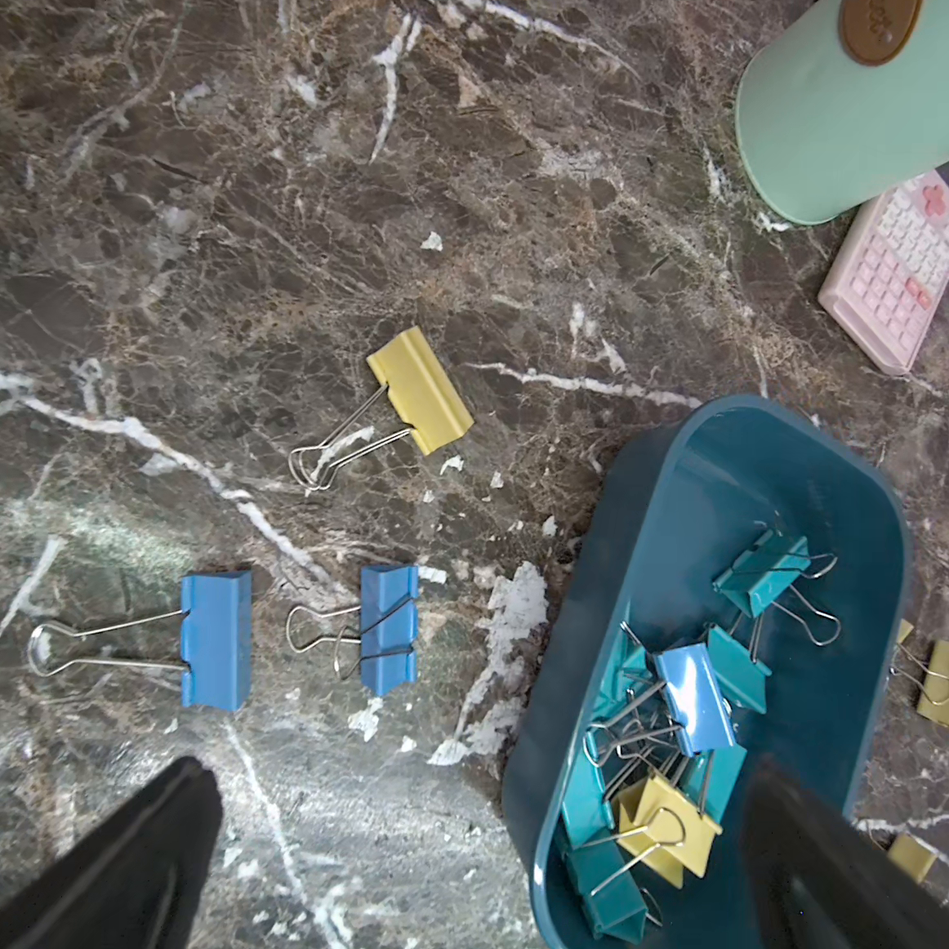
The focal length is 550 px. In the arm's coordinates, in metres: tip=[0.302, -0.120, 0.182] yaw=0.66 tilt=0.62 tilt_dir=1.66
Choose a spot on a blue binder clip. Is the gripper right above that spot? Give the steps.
Blue binder clip: at (218, 602)
Spot straight below the gripper: (342, 610)
Gap right in the picture ~ -0.052 m
Gap up in the picture ~ 0.008 m
Picture right, in the arm's axes = (cos(yaw), sin(yaw)) = (cos(0.66), sin(0.66)) = (0.790, 0.613)
Picture up, in the arm's axes = (-sin(yaw), cos(yaw)) = (-0.613, 0.790)
Move = gap right * picture right + gap up * picture up = -0.052 * (0.790, 0.613) + 0.008 * (-0.613, 0.790) = (-0.046, -0.026) m
Target = tip + move = (0.302, -0.120) + (-0.046, -0.026) = (0.256, -0.146) m
Length of the move = sqrt((-0.046)**2 + (-0.026)**2) = 0.053 m
Lined up (within 0.02 m)? 0.053 >= 0.02, so no
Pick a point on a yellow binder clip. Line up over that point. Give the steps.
Yellow binder clip: at (408, 370)
Spot straight below the gripper: (342, 610)
Gap right in the picture ~ 0.025 m
Gap up in the picture ~ 0.101 m
Picture right, in the arm's axes = (cos(yaw), sin(yaw)) = (cos(0.66), sin(0.66)) = (0.790, 0.613)
Picture up, in the arm's axes = (-sin(yaw), cos(yaw)) = (-0.613, 0.790)
Move = gap right * picture right + gap up * picture up = 0.025 * (0.790, 0.613) + 0.101 * (-0.613, 0.790) = (-0.042, 0.095) m
Target = tip + move = (0.302, -0.120) + (-0.042, 0.095) = (0.260, -0.025) m
Length of the move = sqrt((-0.042)**2 + 0.095**2) = 0.104 m
Lined up already (within 0.02 m)? 0.104 >= 0.02, so no
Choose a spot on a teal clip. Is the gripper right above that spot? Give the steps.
Teal clip: at (768, 568)
Spot straight below the gripper: (342, 610)
Gap right in the picture ~ 0.228 m
Gap up in the picture ~ 0.010 m
Picture right, in the arm's axes = (cos(yaw), sin(yaw)) = (cos(0.66), sin(0.66)) = (0.790, 0.613)
Picture up, in the arm's axes = (-sin(yaw), cos(yaw)) = (-0.613, 0.790)
Move = gap right * picture right + gap up * picture up = 0.228 * (0.790, 0.613) + 0.010 * (-0.613, 0.790) = (0.174, 0.148) m
Target = tip + move = (0.302, -0.120) + (0.174, 0.148) = (0.476, 0.028) m
Length of the move = sqrt(0.174**2 + 0.148**2) = 0.228 m
Lined up (within 0.02 m)? 0.228 >= 0.02, so no
